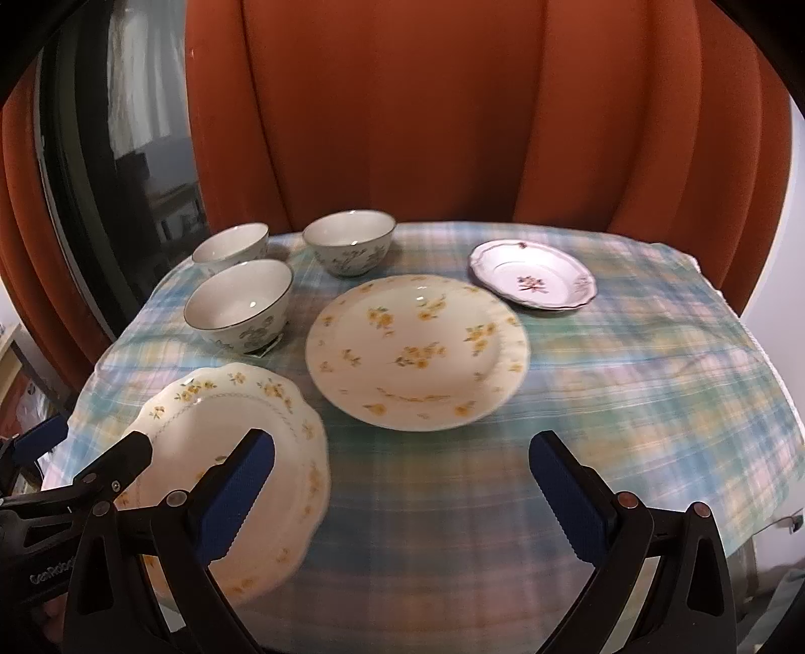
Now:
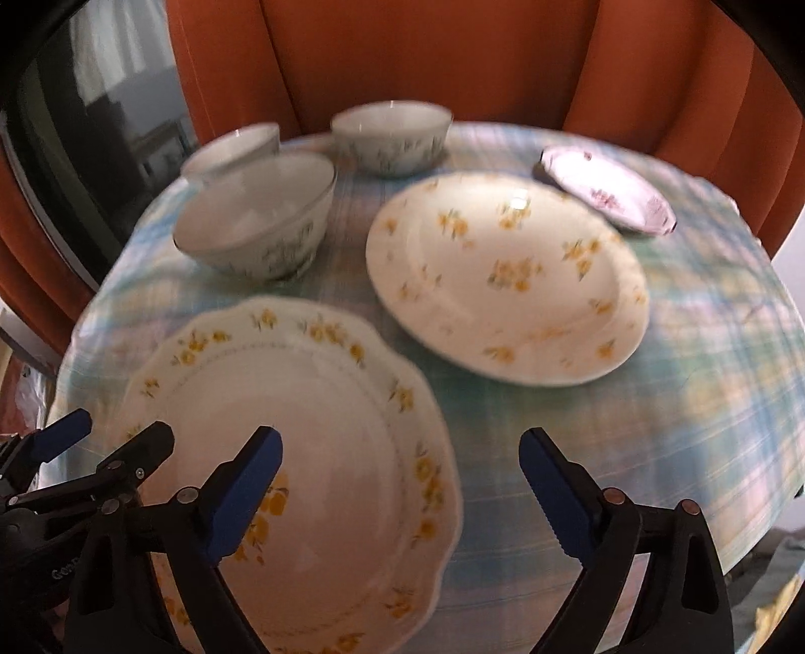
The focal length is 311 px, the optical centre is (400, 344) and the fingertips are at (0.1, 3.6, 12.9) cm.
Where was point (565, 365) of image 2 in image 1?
[423, 418]
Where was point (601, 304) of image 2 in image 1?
[481, 374]
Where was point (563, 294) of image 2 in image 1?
[455, 368]
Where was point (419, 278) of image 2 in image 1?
[340, 358]
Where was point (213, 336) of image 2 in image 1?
[205, 385]
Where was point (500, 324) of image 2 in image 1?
[392, 390]
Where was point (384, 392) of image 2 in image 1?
[300, 429]
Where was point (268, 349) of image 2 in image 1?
[238, 397]
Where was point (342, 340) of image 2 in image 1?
[281, 395]
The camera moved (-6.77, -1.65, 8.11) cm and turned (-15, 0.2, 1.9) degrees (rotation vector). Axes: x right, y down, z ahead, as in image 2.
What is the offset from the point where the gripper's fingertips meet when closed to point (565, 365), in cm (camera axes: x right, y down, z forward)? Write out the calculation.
Match in image 1: (423, 418)
Lens distortion: too large to triangulate
Depth by eye ≈ 14.3 cm
Right of the camera ≈ 8.5 cm
Down from the camera ≈ 1.1 cm
Offset = (right, down, depth) - fingertips = (8.5, 1.1, 14.3) - (0.1, 3.6, 12.9) = (8.4, -2.5, 1.4) cm
Between the fingers? no
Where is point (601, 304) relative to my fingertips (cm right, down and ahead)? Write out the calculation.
Match in image 1: (481, 374)
Lens distortion: too large to triangulate
Depth by eye ≈ 17.8 cm
Right of the camera ≈ 13.7 cm
Down from the camera ≈ -2.8 cm
Offset = (right, down, depth) - fingertips = (13.7, -2.8, 17.8) - (0.1, 3.6, 12.9) = (13.6, -6.4, 4.9) cm
Between the fingers? no
